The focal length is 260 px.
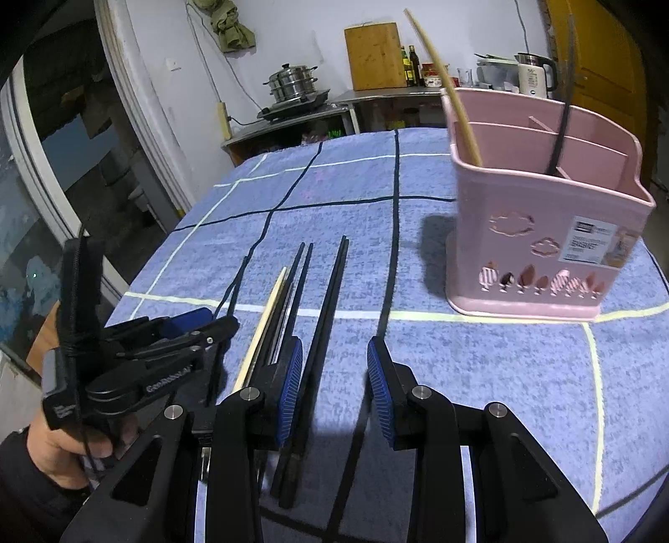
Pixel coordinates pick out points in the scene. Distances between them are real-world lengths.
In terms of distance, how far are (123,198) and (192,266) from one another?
9.501 ft

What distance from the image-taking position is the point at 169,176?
3.151 feet

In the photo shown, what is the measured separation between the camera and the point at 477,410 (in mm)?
69

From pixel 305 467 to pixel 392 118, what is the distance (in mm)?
1398

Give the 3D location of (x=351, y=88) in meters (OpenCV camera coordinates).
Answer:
(0.113, -1.056, 1.117)

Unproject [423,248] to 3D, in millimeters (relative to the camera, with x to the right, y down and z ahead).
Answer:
(77, -27, 204)

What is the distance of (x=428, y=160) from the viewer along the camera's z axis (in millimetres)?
315

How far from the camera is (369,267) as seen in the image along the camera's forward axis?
0.204 m

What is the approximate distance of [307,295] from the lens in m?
0.202

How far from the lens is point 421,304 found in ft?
0.552

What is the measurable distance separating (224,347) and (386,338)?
124 millimetres

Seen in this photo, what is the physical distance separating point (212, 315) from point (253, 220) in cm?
14.7

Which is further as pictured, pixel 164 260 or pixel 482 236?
pixel 164 260

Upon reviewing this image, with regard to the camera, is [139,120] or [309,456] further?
[139,120]

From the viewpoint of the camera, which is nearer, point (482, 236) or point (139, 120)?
point (482, 236)

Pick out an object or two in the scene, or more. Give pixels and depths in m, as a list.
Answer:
- pale chopstick (457, 106): 0.096 m
- pink basket (543, 233): 0.094 m

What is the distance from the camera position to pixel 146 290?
27.5cm

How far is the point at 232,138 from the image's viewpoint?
108.9cm
